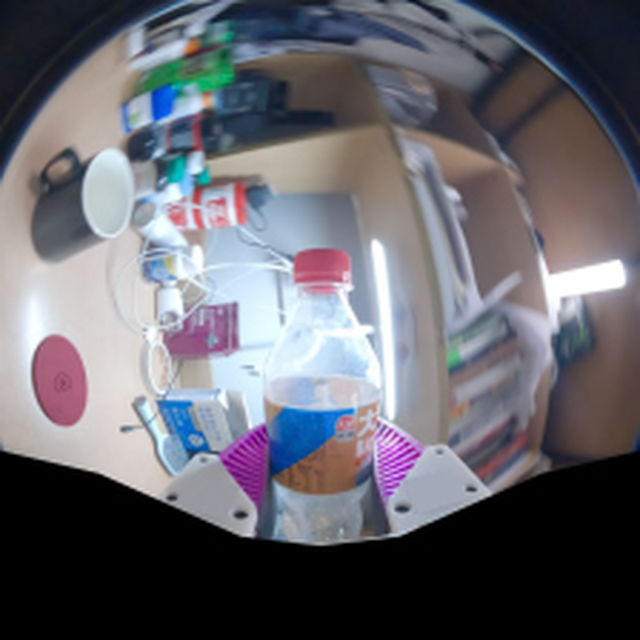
Q1. Guess how far the light wooden counter at (318,167) is from the lens. In centimeters, please. Answer in JSON.
A1. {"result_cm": 49.2}

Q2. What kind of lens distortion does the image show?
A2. It shows strong fisheye distortion, with a curved view and dark corners.

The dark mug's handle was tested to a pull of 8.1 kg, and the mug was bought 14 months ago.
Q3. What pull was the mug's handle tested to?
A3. 8.1 kg

Q4. Taking 67 centimetres as the threshold, is pixel (484,390) beyond it from the camera? Answer in JSON.
A4. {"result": false}

Q5. Quick one: pixel (367,224) nearer the lens than pixel (252,301)? Answer in JSON.
A5. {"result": true}

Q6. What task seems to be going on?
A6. The gripper seems to be grasping or holding a bottle, perhaps to move it.

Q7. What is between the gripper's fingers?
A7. A plastic bottle with a red cap.

